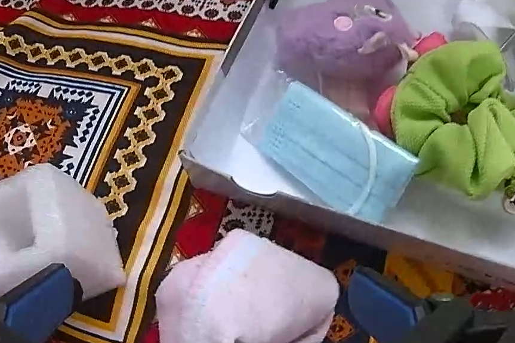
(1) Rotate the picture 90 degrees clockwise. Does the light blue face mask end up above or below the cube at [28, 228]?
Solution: below
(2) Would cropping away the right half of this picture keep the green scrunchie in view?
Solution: no
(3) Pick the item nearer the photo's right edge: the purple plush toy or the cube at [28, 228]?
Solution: the purple plush toy
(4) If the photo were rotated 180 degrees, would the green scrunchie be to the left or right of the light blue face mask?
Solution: left
